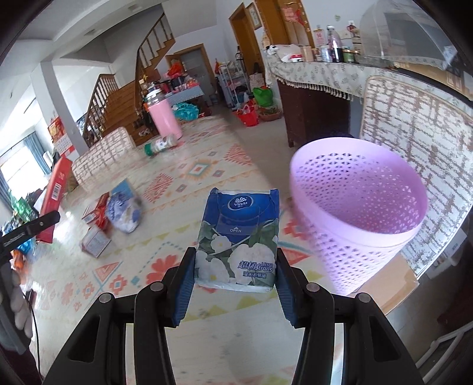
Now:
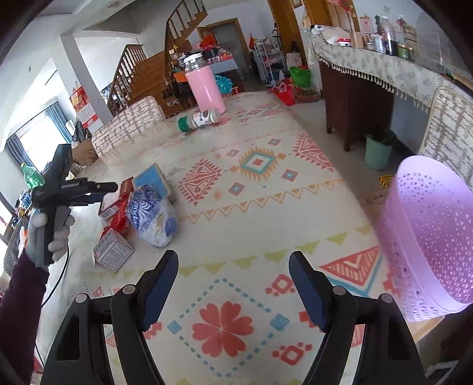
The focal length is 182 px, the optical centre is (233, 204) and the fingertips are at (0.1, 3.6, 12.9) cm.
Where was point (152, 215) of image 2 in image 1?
[123, 208]
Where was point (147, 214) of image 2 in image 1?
[120, 208]
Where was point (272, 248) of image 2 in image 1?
[200, 218]
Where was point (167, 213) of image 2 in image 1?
[133, 207]
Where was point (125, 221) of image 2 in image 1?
[105, 220]
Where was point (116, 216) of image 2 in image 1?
[98, 218]
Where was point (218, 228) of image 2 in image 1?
[166, 213]
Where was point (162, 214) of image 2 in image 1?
[129, 207]
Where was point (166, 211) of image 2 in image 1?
[132, 206]
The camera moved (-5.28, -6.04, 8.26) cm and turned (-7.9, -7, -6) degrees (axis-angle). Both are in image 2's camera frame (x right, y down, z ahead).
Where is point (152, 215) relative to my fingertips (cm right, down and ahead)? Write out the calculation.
Same point in image 1: (123, 208)
Lens distortion: noticeable, but triangulation still works here
With the camera's turn undone = (123, 208) rotated by (7.9, 7, 6) degrees = (152, 174)
Parallax in y = 174 - 215 = -41 px
Pixels from centre = 174 - 204 = -30 px
Depth = (focal length * move down - pixels from centre * move ahead) / parallax = (182 * (-6.04) - (-30) * 8.26) / (-41) = (-1099.28 - (-247.8)) / (-41) = -851.48 / (-41) = 20.8 cm
Right of the camera ≈ -9.9 cm
Down from the camera ≈ 1.3 cm
Offset = (right, down, depth) - fingertips = (-9.9, 1.3, 20.8) - (0.1, 3.6, 12.9) = (-10.0, -2.3, 7.9) cm
If I closed now, would that point be between the fingertips? no
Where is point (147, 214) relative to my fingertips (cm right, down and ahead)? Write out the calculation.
Same point in image 1: (120, 208)
Lens distortion: noticeable, but triangulation still works here
With the camera's turn undone = (120, 208) rotated by (7.9, 7, 6) degrees = (149, 173)
Parallax in y = 173 - 214 = -41 px
Pixels from centre = 173 - 204 = -31 px
Depth = (focal length * move down - pixels from centre * move ahead) / parallax = (182 * (-6.04) - (-31) * 8.26) / (-41) = (-1099.28 - (-256.06)) / (-41) = -843.22 / (-41) = 20.6 cm
Right of the camera ≈ -10.5 cm
Down from the camera ≈ 1.3 cm
Offset = (right, down, depth) - fingertips = (-10.5, 1.3, 20.6) - (0.1, 3.6, 12.9) = (-10.6, -2.3, 7.7) cm
If I closed now, would that point be between the fingertips? no
